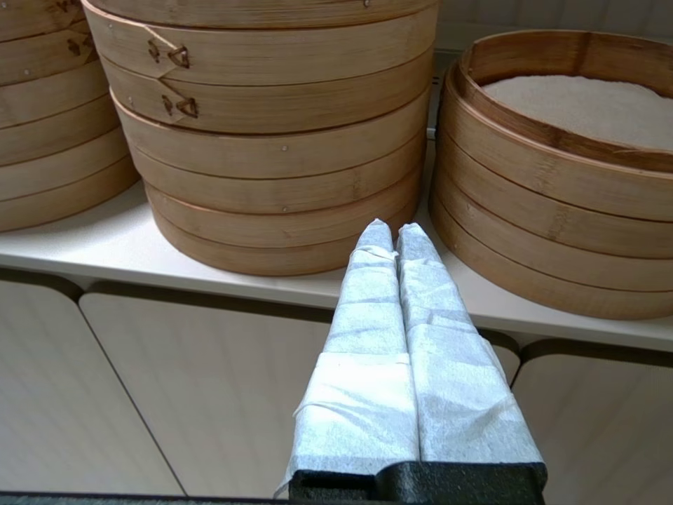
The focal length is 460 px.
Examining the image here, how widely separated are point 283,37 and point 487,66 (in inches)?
10.16

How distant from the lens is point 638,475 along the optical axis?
462 mm

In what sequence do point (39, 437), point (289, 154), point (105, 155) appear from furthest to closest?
point (39, 437) → point (105, 155) → point (289, 154)

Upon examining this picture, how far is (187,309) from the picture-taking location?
1.374 feet

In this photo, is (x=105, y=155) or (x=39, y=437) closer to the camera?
(x=105, y=155)

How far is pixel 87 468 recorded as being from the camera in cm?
74.6

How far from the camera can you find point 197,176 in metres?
0.340

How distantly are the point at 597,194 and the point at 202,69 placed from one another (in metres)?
0.263

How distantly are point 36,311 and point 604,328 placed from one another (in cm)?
52.7

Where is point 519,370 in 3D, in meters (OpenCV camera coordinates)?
(0.159, 0.102, 0.383)

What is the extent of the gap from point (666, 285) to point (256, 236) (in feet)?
1.034

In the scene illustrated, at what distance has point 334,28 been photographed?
0.273 m

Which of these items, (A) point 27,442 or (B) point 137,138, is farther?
(A) point 27,442

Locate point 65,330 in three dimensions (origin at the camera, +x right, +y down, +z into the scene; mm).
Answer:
(-280, 80, 476)

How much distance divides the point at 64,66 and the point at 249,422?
0.414 m

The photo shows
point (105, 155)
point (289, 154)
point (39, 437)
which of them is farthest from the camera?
point (39, 437)

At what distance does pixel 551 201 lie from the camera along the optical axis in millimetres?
309

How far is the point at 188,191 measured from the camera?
35.4 cm

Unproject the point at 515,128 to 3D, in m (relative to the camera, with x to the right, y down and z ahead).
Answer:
(0.123, -0.085, 0.306)

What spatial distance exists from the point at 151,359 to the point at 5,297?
0.498 feet

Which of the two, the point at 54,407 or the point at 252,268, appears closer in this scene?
the point at 252,268

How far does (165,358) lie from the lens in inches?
18.95

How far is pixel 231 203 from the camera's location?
0.349m
